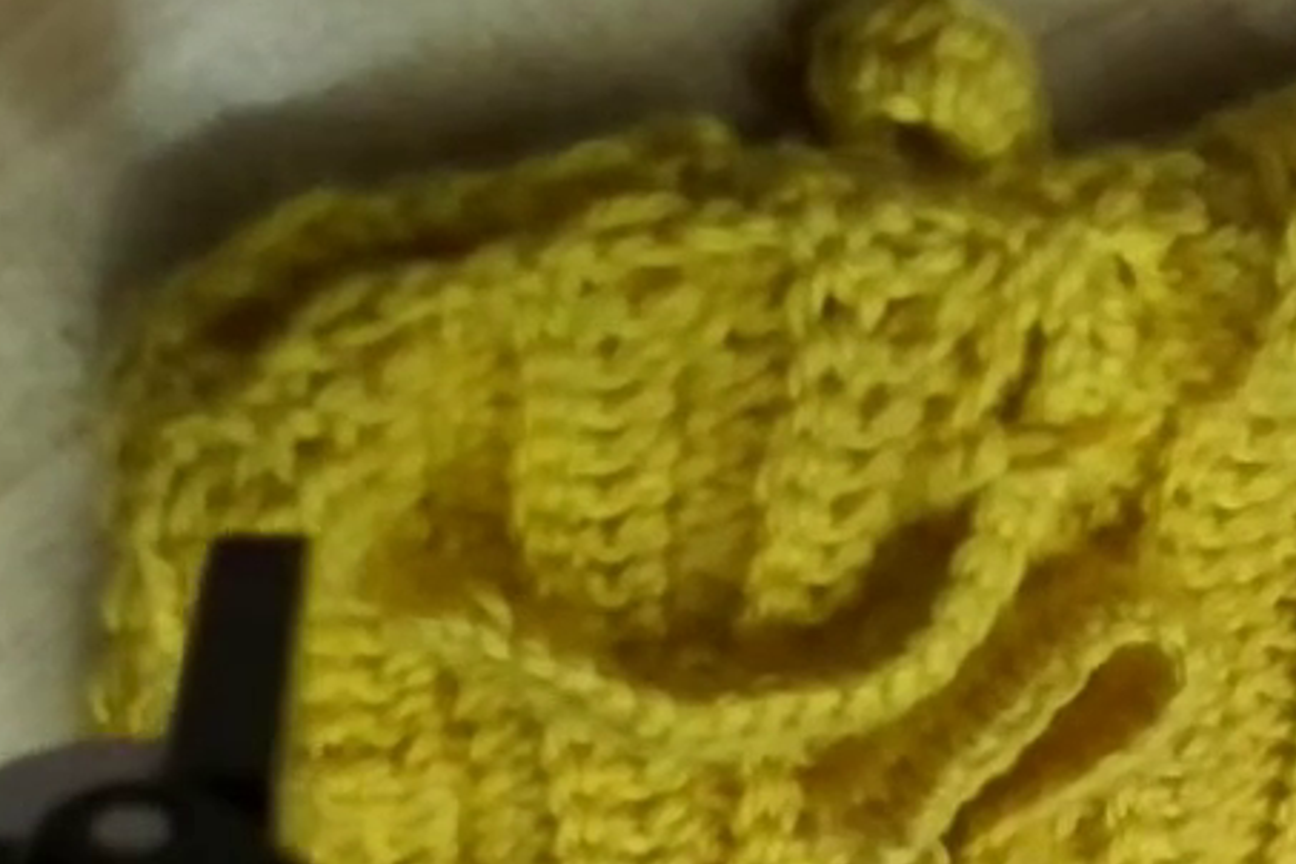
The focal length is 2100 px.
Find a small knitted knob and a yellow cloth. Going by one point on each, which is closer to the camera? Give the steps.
Small knitted knob: pixel (928, 92), depth ~ 19.7 cm
Yellow cloth: pixel (905, 479), depth ~ 21.7 cm
Comparison: 19.7 < 21.7
Closer to the camera: small knitted knob
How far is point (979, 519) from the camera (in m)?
0.22
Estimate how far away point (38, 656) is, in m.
0.22
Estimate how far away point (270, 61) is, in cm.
19.6
